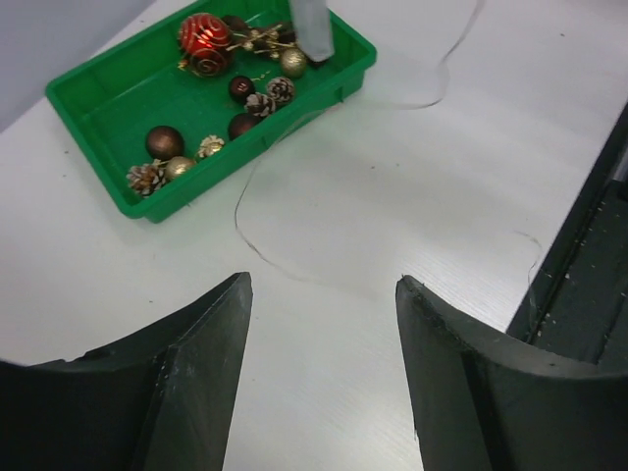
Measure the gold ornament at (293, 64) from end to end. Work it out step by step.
Real span ~ 3.9 cm
Endpoints: (293, 48), (293, 78)
Apparent span = 78 - 48 = 30 px
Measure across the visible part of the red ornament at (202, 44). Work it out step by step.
Real span ~ 6.9 cm
Endpoints: (179, 46), (231, 42)
Apparent span = sqrt((231 - 179)**2 + (46 - 42)**2) = 52 px
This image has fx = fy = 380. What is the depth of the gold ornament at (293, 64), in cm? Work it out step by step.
Distance = focal length * real span / apparent span = 380 * 3.9 / 30 = 49.4 cm
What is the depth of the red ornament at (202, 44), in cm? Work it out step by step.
Distance = focal length * real span / apparent span = 380 * 6.9 / 52 = 50.4 cm
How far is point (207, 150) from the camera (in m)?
0.480
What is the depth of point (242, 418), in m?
0.394
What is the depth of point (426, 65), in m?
0.559
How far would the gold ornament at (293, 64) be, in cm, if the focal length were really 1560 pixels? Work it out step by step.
Distance = focal length * real span / apparent span = 1560 * 3.9 / 30 = 202.8 cm
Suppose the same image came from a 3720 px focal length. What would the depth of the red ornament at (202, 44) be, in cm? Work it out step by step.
Distance = focal length * real span / apparent span = 3720 * 6.9 / 52 = 493.6 cm
